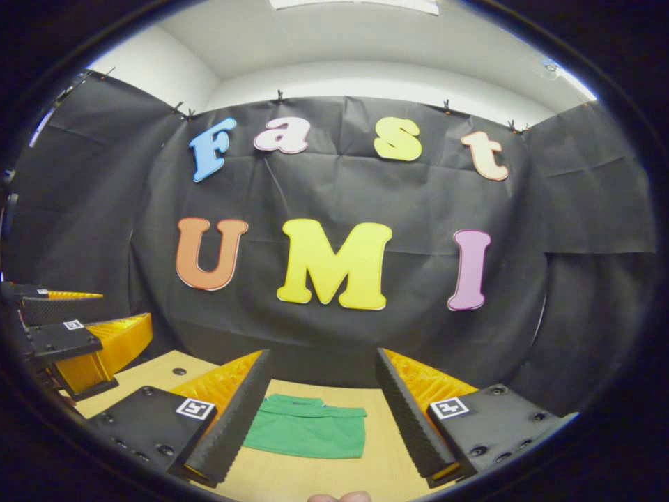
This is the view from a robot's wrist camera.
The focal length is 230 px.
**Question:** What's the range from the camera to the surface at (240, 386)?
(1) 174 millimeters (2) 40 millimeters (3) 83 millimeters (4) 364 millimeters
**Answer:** (3) 83 millimeters

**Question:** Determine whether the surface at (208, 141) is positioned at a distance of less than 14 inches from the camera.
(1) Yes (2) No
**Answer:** (2) No

